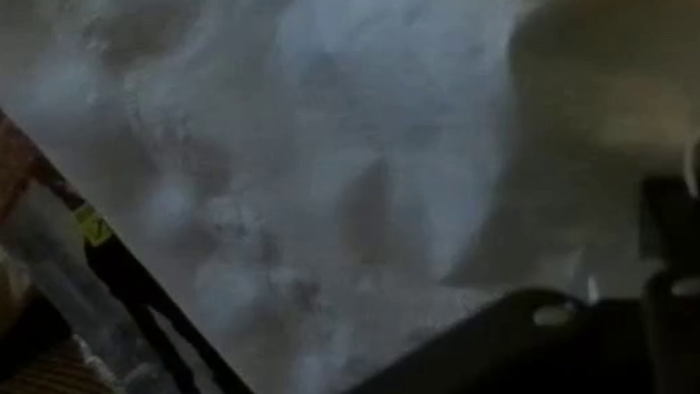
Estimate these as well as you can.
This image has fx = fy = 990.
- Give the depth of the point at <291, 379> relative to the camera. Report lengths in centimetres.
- 23.2 cm.
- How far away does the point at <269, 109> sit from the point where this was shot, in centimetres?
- 19.6 cm.
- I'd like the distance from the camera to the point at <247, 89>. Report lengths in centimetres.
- 19.7 cm.
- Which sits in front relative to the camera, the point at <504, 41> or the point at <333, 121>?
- The point at <504, 41>.
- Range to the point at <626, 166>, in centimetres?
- 16.5 cm.
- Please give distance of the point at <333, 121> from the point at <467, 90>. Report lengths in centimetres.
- 3.2 cm.
